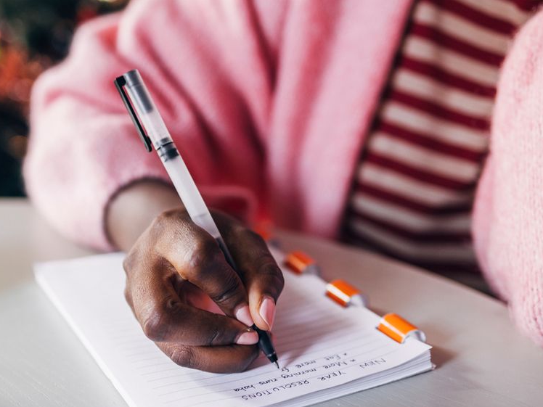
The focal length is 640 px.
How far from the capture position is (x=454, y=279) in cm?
76

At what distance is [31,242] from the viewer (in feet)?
2.00

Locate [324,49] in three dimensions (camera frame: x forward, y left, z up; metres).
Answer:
(0.69, -0.06, 0.17)

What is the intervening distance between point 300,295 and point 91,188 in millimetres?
215

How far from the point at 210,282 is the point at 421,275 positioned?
0.24m

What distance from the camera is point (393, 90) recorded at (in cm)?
70

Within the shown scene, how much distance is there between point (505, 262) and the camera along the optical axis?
486mm

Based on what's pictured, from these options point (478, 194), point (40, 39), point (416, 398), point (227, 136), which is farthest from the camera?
point (40, 39)

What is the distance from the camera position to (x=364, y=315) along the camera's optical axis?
46cm

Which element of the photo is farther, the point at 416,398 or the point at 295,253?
the point at 295,253

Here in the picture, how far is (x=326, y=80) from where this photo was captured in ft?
2.30

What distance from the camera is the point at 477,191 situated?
0.62 meters

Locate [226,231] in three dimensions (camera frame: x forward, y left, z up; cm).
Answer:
(44, 3, -2)

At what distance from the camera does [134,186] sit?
0.56 meters

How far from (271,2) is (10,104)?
0.94 meters

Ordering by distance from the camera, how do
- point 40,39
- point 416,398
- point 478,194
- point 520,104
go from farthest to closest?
point 40,39, point 478,194, point 520,104, point 416,398

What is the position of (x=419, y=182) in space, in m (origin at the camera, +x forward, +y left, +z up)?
(0.72, -0.16, 0.02)

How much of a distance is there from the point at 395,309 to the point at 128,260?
202 mm

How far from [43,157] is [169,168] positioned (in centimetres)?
28

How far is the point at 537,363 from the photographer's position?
0.43 metres

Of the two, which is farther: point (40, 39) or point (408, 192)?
point (40, 39)

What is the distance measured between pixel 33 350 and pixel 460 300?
317mm
